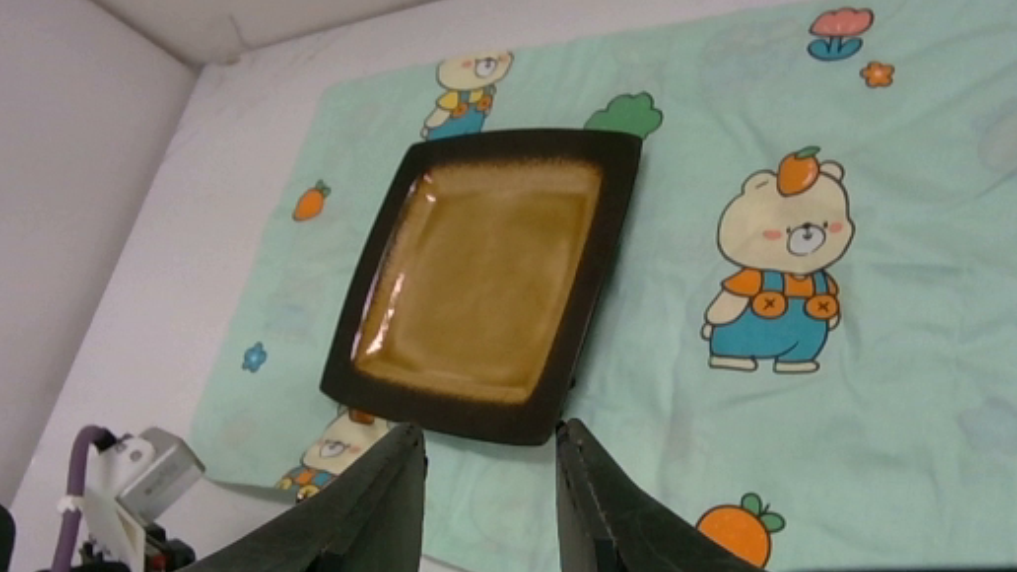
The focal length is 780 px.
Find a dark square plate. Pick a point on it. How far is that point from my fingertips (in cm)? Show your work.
Where the fingertips would meet: pixel (488, 438), depth ≈ 14.9 cm
Dark square plate: pixel (487, 257), depth ≈ 49.9 cm
Ahead = object depth - fingertip depth = 49.9 - 14.9 = 35.0 cm
Right of the fingertips ≈ -1.3 cm
Down from the fingertips ≈ -7.0 cm
Straight-line distance = sqrt(ahead^2 + right^2 + down^2) = sqrt(35.0^2 + (-1.3)^2 + (-7.0)^2) = 35.7 cm
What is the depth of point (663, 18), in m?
0.50
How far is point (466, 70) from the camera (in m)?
0.59
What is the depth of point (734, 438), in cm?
37.0
